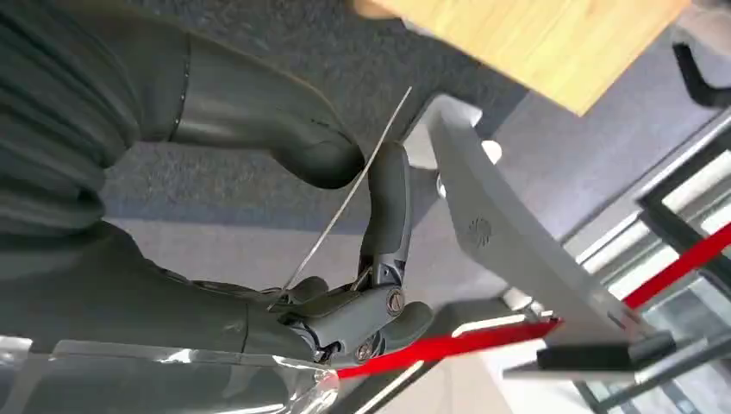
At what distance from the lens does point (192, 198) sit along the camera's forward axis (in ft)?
4.95

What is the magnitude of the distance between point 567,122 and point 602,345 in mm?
1449

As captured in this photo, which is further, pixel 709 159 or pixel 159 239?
pixel 709 159

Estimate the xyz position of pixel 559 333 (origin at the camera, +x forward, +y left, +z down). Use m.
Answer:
(0.986, -0.514, 0.329)

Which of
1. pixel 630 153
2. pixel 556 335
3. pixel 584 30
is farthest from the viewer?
pixel 630 153

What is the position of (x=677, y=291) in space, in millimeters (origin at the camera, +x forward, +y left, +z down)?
(2851, -2403, 628)

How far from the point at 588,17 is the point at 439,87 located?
44.14 inches

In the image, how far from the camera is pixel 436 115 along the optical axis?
152.2cm

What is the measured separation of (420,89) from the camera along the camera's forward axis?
56.81 inches

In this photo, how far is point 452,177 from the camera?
1396 millimetres

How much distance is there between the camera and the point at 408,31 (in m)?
1.25

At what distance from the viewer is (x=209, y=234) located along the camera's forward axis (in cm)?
170.3

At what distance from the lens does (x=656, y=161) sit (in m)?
2.77

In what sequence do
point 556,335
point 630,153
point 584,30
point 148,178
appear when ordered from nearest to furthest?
point 584,30 → point 556,335 → point 148,178 → point 630,153

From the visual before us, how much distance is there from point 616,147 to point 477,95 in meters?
1.40

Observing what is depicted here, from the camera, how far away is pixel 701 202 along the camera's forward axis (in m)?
2.93

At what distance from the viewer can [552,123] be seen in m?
1.94

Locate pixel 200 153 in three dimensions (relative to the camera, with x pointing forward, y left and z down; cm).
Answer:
(136.2, 60.6, -20.5)

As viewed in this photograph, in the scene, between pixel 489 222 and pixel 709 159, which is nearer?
pixel 489 222

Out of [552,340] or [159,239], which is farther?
[159,239]

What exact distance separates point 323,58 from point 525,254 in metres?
0.88

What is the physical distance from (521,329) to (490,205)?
0.41 m

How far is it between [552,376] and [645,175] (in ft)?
8.84
